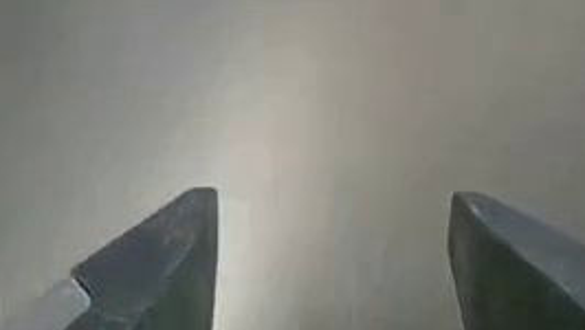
What is the distance between the camera and point (379, 111)?
0.198 m.
Point (429, 53) is how far from the camera?
0.204 m.
depth from camera for point (49, 210)
0.192 m.
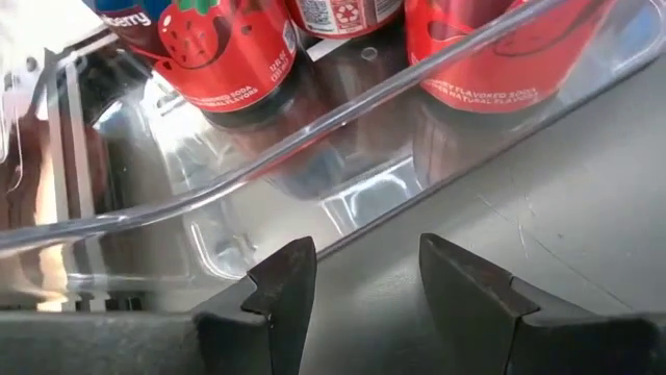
What is the distance between the camera and point (327, 269)?
0.146 m.
Point (542, 110) is how far from the camera?
0.148 m.
depth from camera for point (456, 321)
0.079 m.
